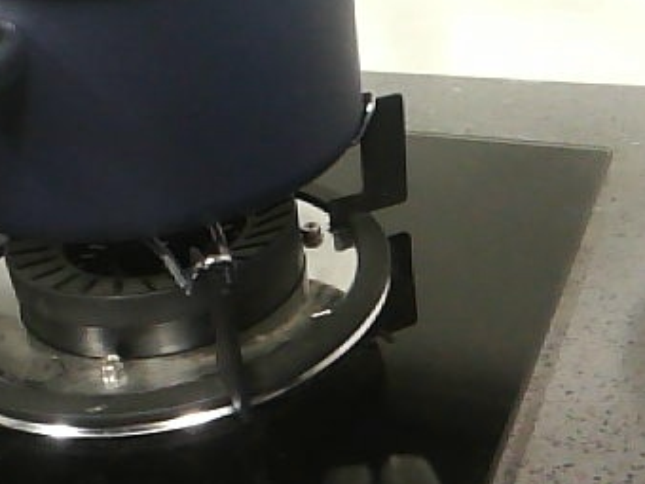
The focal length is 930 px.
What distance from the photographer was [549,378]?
0.318m

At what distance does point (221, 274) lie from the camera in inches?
11.04

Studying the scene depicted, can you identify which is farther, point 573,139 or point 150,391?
point 573,139

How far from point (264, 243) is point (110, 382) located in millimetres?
72

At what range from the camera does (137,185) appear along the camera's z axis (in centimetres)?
28.1

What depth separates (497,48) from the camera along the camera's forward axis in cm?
57.5

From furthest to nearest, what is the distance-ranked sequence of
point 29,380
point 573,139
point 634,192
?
1. point 573,139
2. point 634,192
3. point 29,380

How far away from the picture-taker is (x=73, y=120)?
0.269 m

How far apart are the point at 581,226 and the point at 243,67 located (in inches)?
7.42

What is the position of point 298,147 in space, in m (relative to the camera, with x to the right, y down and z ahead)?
(-0.008, -0.031, 0.304)

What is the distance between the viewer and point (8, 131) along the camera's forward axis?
27.2cm

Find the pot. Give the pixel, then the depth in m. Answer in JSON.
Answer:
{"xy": [137, 71], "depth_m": 0.265}

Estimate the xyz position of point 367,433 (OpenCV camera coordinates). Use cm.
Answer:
(1.4, 6.2, 29.8)

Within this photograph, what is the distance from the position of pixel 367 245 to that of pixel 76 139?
142 mm

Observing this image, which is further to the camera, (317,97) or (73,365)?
(73,365)

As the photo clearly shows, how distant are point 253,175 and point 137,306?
2.57 inches

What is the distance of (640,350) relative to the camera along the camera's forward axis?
0.326 metres

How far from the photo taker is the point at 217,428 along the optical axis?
306 mm
